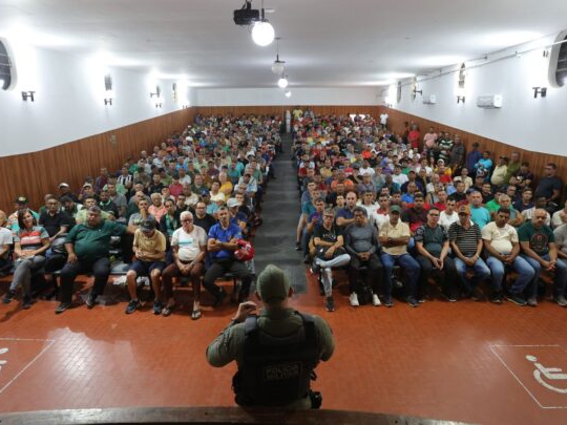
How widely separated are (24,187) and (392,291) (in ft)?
24.0

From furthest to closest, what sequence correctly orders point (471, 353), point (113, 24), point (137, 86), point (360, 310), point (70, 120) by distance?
1. point (137, 86)
2. point (70, 120)
3. point (113, 24)
4. point (360, 310)
5. point (471, 353)

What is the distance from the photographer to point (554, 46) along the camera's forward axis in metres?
7.49

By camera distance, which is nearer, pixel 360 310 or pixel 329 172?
pixel 360 310

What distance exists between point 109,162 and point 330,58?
24.1ft

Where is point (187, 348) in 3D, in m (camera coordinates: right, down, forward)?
(-1.01, 1.43, 4.09)

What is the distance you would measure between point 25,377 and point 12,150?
5.59 m

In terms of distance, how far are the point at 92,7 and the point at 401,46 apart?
6681 mm

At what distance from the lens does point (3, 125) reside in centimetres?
734

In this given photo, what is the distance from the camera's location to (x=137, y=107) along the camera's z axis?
1485 cm

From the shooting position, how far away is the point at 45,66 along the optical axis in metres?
8.62

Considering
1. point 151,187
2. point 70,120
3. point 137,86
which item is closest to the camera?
point 151,187

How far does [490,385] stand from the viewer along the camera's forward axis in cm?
350

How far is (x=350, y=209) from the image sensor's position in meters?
5.85

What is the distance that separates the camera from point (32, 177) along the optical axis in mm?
8075

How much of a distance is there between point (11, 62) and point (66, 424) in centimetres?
828

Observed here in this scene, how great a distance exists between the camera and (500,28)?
6.95 meters

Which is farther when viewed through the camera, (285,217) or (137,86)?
(137,86)

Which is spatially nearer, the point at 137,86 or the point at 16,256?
the point at 16,256

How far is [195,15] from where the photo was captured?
5.67 metres

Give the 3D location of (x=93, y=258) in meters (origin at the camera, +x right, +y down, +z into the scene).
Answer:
(-2.49, 0.61, 5.11)

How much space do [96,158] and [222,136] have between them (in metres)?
5.04

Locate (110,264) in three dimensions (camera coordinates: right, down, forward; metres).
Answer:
(-2.35, 0.71, 5.28)
